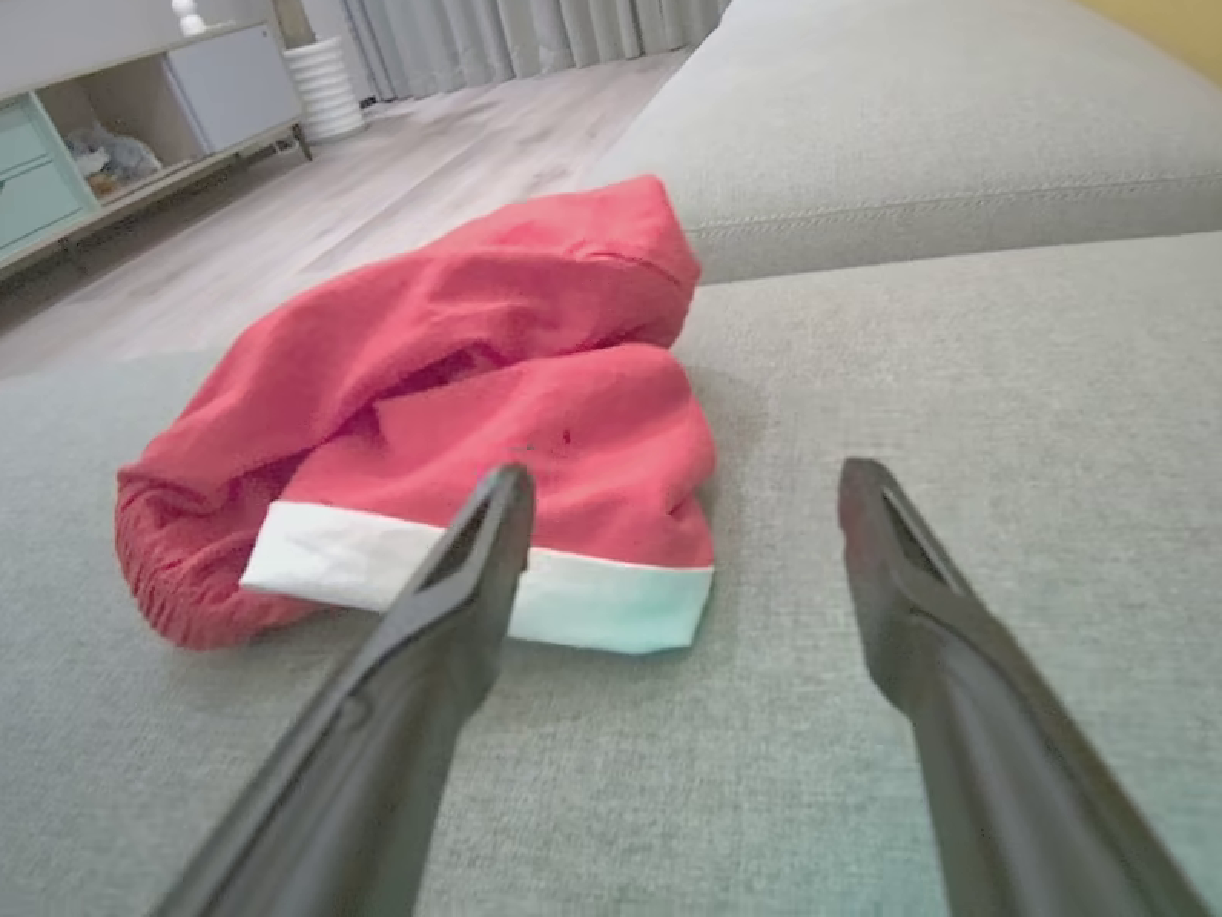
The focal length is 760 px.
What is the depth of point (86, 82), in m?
2.282
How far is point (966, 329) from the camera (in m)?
0.278
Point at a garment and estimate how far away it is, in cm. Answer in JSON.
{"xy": [472, 358], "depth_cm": 20.3}
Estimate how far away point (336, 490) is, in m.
0.188
